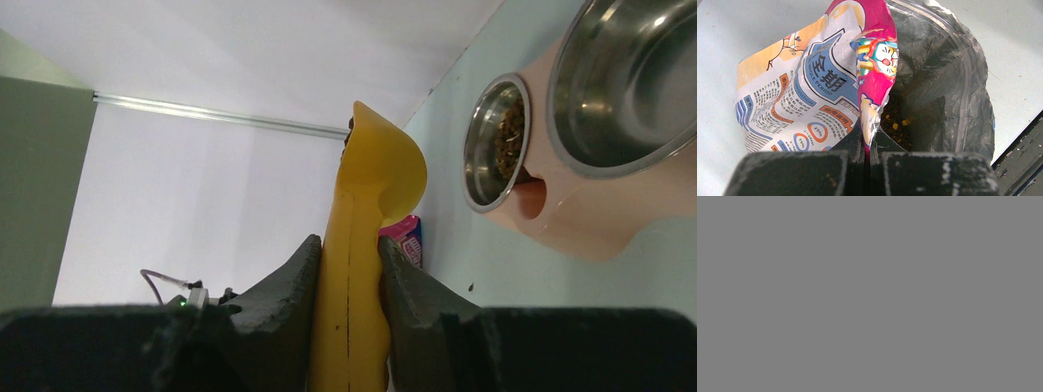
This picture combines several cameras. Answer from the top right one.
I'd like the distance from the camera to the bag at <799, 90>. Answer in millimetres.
About 150 millimetres.
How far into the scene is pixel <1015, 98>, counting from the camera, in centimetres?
33.4 centimetres from the camera.
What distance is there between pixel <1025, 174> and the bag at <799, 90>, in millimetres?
About 428 millimetres apart.
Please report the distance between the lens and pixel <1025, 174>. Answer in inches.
About 13.1 inches from the camera.
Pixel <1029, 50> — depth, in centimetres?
Approximately 32.9 centimetres.
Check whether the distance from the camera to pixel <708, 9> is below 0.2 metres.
no
